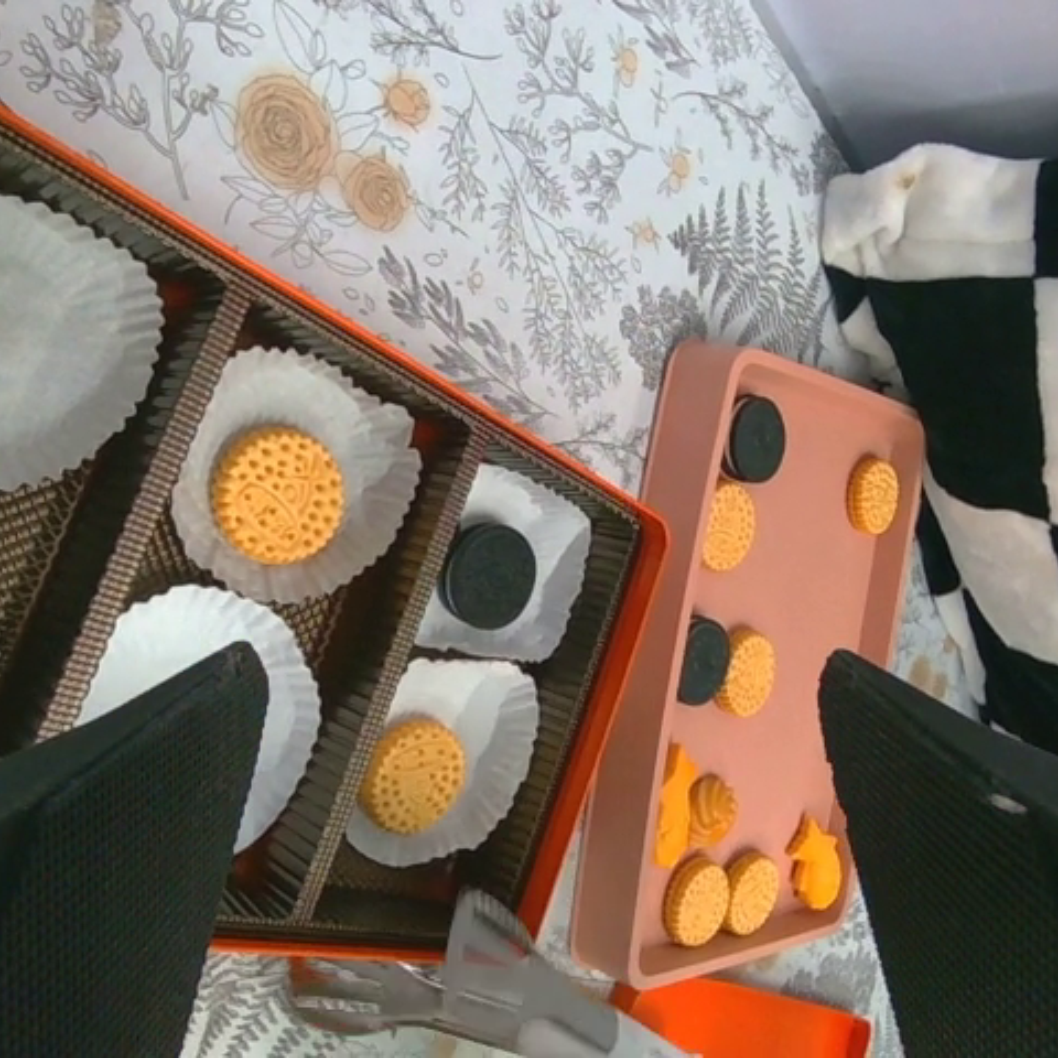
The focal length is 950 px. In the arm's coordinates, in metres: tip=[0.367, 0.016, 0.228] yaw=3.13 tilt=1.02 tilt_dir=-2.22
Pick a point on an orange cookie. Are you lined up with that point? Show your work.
Orange cookie: pixel (276, 486)
Spot straight below the gripper: (134, 550)
Gap right in the picture ≈ 0.061 m
Gap up in the picture ≈ 0.015 m
Picture right, in the arm's axes = (cos(yaw), sin(yaw)) = (cos(3.13), sin(3.13)) = (-1.000, 0.012)
Picture up, in the arm's axes = (-sin(yaw), cos(yaw)) = (-0.012, -1.000)
Move = gap right × picture right + gap up × picture up = 0.061 × (-1.000, 0.012) + 0.015 × (-0.012, -1.000) = (-0.061, -0.014) m
Goal = tip + move = (0.367, 0.016) + (-0.061, -0.014) = (0.306, 0.002) m
Length of the move = √((-0.061)² + (-0.014)²) = 0.063 m
Lined up (within 0.02 m)? 0.063 ≥ 0.02, so no
